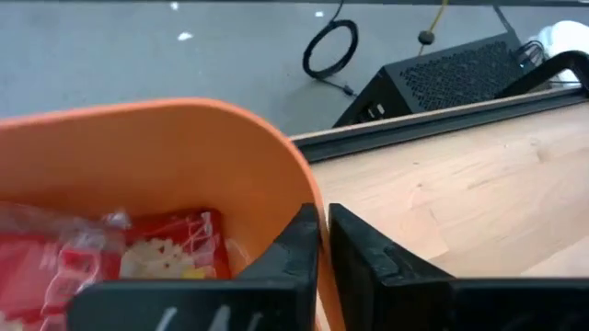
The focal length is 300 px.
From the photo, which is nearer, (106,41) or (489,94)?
(489,94)

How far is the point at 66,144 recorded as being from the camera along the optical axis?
117 millimetres

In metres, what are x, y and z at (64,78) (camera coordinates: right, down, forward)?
(-0.829, -0.321, 1.052)

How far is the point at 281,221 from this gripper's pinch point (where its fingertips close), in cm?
4.4

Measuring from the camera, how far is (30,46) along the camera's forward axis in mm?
1060

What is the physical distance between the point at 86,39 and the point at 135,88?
0.279m

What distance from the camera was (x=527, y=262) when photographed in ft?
0.979

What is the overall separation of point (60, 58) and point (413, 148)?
4.283 ft

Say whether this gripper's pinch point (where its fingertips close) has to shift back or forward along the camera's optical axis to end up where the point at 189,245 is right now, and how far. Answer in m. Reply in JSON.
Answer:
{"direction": "forward", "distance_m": 0.073}

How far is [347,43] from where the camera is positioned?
147.6cm

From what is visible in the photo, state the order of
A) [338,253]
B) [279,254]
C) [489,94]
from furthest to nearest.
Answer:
1. [489,94]
2. [338,253]
3. [279,254]

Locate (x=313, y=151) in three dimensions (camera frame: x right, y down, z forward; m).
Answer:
(0.014, -0.015, 0.256)

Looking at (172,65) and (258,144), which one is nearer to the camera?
(258,144)

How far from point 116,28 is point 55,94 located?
1.190 ft

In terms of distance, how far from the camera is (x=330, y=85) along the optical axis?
54.72 inches

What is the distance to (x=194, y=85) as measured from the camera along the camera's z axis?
3.904 feet

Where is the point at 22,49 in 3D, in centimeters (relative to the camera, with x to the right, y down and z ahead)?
(-97.4, -42.3, 104.8)

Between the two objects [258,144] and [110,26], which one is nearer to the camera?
[258,144]

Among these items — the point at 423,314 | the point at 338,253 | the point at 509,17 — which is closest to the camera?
the point at 423,314

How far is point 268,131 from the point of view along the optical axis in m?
0.114

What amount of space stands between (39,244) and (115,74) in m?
1.171

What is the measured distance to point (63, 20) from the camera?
112.9cm

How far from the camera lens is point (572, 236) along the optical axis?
0.331m

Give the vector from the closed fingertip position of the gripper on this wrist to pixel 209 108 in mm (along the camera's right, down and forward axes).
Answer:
(-44, -42, 5)

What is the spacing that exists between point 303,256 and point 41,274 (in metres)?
0.162

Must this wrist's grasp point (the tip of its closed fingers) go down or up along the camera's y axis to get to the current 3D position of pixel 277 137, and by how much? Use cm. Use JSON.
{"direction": "up", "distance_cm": 3.1}

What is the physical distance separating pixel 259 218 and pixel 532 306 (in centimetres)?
14.4
